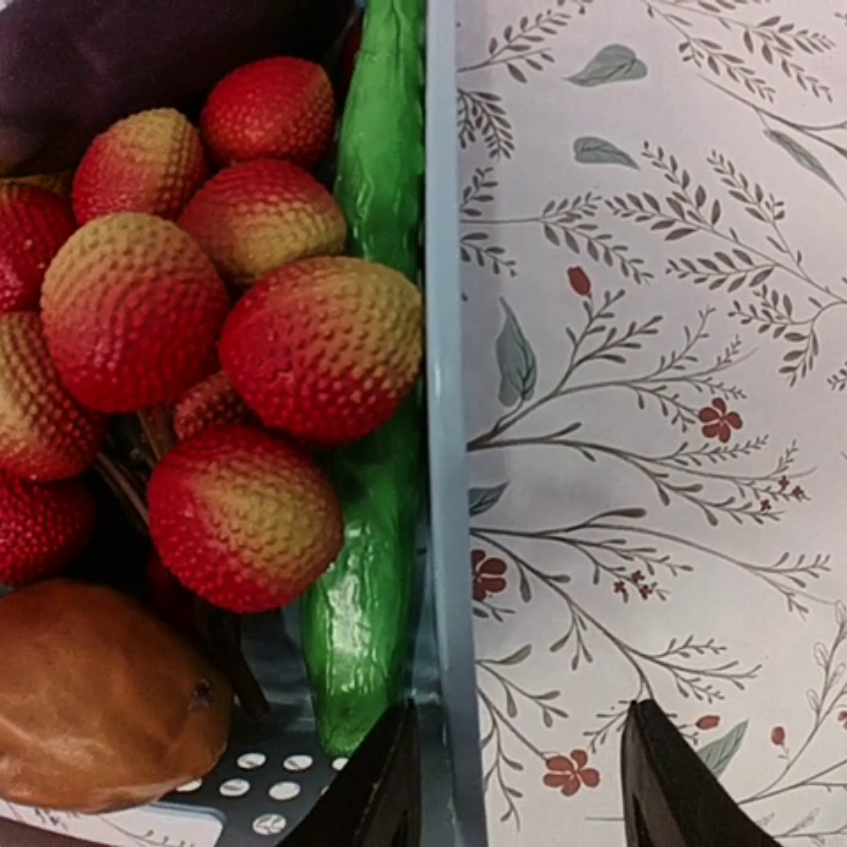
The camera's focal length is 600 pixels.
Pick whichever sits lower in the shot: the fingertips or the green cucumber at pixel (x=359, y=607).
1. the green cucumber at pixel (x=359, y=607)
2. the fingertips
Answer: 2.
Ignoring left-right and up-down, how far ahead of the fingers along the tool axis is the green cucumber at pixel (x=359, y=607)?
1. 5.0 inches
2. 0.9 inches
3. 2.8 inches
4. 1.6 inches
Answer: 4.
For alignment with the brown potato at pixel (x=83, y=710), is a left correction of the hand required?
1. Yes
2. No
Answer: 1.
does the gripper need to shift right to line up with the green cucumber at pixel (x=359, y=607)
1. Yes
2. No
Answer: 2.
